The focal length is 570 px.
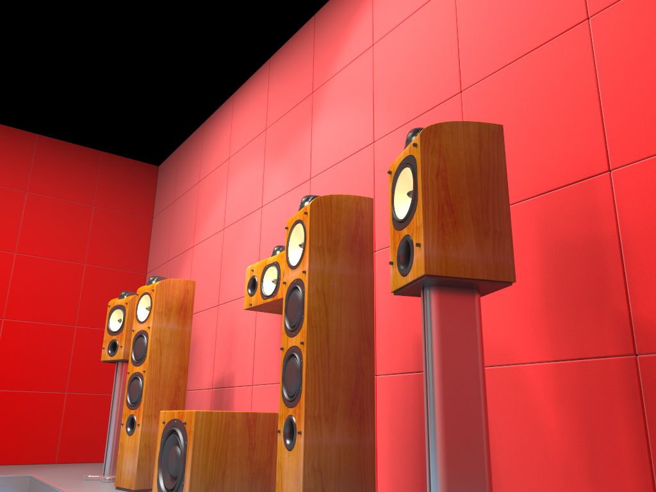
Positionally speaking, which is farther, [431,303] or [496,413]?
[496,413]

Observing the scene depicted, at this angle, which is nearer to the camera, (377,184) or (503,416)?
(503,416)

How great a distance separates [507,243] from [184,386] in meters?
2.08

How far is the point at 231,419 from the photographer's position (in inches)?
82.7

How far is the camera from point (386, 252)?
7.48 ft

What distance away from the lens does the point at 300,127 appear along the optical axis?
306 cm

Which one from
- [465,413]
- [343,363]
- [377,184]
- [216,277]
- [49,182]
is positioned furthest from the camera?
[49,182]

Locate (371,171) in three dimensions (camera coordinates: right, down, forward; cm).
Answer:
(19, -32, 247)

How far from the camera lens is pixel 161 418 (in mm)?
2277

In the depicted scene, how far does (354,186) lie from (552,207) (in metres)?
1.03

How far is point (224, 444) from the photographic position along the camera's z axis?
2.06 metres

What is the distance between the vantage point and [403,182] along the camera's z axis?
4.73ft

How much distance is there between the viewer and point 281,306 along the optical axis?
2617mm

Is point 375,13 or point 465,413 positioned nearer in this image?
point 465,413

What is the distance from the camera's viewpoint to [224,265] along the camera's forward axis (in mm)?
3547

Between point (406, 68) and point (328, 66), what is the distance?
66 centimetres

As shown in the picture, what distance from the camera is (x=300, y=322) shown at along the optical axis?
5.60ft

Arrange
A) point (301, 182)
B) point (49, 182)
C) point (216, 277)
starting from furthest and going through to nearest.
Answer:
point (49, 182) → point (216, 277) → point (301, 182)

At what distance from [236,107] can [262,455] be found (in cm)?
248

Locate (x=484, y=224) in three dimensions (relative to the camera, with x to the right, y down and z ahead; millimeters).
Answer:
(365, -50, 1324)

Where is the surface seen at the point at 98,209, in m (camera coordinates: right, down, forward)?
(-1.91, -0.30, 4.72)

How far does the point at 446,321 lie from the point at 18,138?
14.1ft

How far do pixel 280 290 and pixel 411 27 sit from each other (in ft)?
4.12
